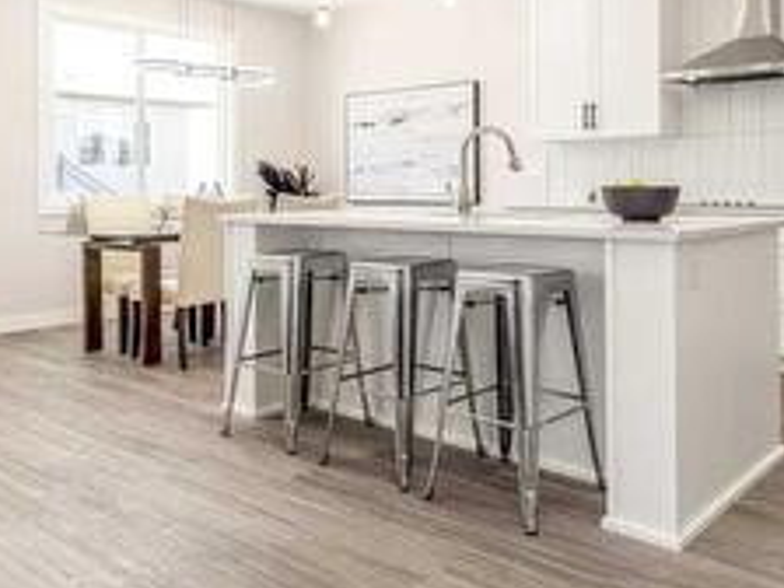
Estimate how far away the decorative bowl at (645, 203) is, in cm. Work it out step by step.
Endpoints: (600, 200), (678, 201)
True size ≈ 23.7 cm
Size in the image = √((678 - 600)² + (201 - 200)²) = 78 px
Focal length ≈ 790 px
Distance = focal length · true size / size in the image = 790 · 23.7 / 78 = 240.0 cm
